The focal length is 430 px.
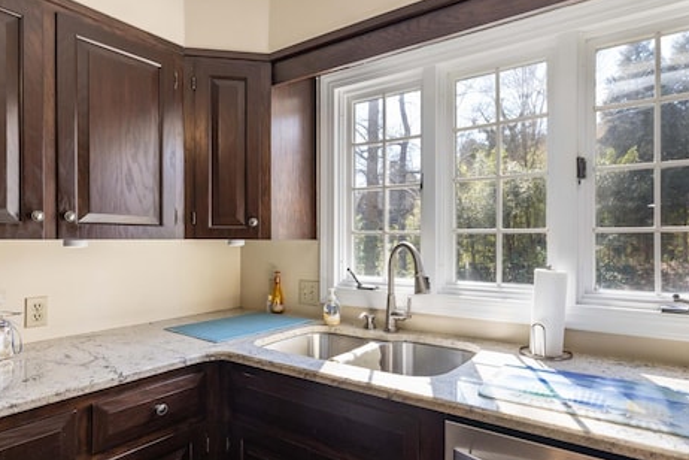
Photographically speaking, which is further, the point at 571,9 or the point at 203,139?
the point at 203,139

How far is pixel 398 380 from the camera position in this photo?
119cm

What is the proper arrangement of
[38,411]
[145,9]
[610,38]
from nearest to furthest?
[38,411] → [610,38] → [145,9]

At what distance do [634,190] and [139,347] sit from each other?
186 centimetres

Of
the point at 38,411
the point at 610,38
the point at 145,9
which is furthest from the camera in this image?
the point at 145,9

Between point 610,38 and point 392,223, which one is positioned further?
point 392,223

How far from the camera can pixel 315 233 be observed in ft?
7.15

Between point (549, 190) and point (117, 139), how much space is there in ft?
5.30

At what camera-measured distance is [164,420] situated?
4.63 ft

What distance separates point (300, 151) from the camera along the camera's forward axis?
216cm

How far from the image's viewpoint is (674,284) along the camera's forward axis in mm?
1348

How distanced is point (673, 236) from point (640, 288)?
197 mm

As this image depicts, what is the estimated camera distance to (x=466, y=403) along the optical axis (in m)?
1.01

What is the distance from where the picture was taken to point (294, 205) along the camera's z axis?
2112 mm

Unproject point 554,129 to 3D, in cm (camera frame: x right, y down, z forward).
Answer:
(76, -36, 155)

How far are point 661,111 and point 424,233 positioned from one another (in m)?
0.94

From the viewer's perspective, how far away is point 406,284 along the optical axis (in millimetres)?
1915

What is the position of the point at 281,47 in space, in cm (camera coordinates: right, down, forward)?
(-29, -85, 207)

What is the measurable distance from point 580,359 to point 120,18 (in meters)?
2.15

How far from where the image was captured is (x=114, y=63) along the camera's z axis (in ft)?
5.53

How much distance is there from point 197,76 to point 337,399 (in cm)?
149

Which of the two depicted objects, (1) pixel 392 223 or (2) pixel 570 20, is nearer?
(2) pixel 570 20

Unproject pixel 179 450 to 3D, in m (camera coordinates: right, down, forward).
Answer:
(-0.56, 0.75, 1.45)
